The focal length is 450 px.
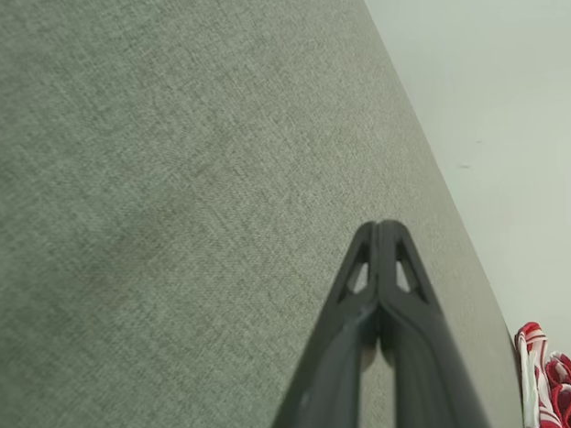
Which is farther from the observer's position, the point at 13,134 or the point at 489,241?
the point at 489,241

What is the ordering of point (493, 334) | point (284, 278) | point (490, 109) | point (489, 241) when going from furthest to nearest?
point (489, 241)
point (490, 109)
point (493, 334)
point (284, 278)

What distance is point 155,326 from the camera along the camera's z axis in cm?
13.6

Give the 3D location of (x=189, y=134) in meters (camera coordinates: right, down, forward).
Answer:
(-0.032, -0.027, 0.157)

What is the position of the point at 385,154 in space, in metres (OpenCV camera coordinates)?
(0.065, -0.039, 0.286)

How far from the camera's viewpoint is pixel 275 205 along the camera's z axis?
183 mm

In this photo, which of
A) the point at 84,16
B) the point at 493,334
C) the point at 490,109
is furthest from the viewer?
the point at 490,109

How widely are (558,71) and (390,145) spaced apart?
32.5 cm

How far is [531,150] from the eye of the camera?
539 mm

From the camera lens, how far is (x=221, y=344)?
0.151 m

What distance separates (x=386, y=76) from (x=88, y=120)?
0.271 meters

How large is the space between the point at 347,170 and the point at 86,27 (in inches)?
5.43

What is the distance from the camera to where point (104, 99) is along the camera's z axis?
0.136m

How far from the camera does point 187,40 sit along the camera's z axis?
166 mm

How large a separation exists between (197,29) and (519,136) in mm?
492

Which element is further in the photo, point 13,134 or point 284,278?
point 284,278

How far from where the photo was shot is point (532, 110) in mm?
508

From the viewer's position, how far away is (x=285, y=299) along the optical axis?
17.6cm

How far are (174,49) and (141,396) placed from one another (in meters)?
0.110

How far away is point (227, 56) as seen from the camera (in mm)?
182

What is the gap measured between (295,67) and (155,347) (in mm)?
147

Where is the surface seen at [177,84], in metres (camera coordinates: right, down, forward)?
(-0.036, -0.044, 0.158)
